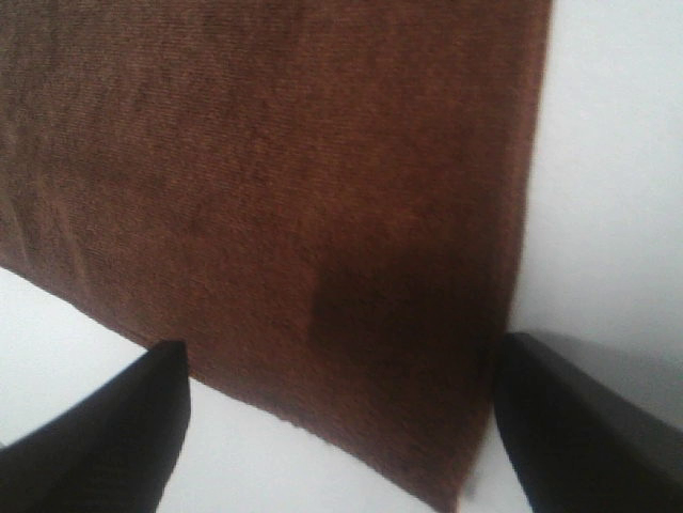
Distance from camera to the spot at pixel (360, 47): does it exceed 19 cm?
no
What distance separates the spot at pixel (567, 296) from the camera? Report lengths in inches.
roughly 4.5 in
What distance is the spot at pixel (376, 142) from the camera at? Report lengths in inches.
roughly 5.3 in
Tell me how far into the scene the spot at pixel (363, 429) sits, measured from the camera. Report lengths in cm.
roughly 14.7 cm
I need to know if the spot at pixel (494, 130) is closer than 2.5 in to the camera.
no
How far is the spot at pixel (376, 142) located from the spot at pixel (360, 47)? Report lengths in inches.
roughly 0.9 in
